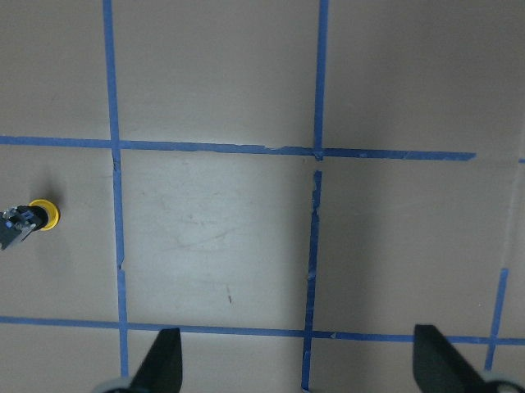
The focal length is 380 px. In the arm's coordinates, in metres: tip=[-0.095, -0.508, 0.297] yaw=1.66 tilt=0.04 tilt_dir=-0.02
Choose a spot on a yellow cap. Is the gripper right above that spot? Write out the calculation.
Yellow cap: pixel (53, 214)
Going straight down, the gripper lands at: (277, 206)
Offset right in the image ≈ -0.272 m
Offset up in the image ≈ -0.005 m
Image right, in the arm's axes = (cos(yaw), sin(yaw)) = (cos(1.66), sin(1.66)) = (-0.089, 0.996)
Image up, in the arm's axes = (-sin(yaw), cos(yaw)) = (-0.996, -0.089)
Move = offset right × image right + offset up × image up = -0.272 × (-0.089, 0.996) + (-0.005) × (-0.996, -0.089) = (0.029, -0.270) m
New position = tip + move = (-0.095, -0.508) + (0.029, -0.270) = (-0.066, -0.778) m
Distance to move = √(0.029² + (-0.270)²) = 0.272 m
Lined up (within 0.02 m)? 0.272 ≥ 0.02, so no
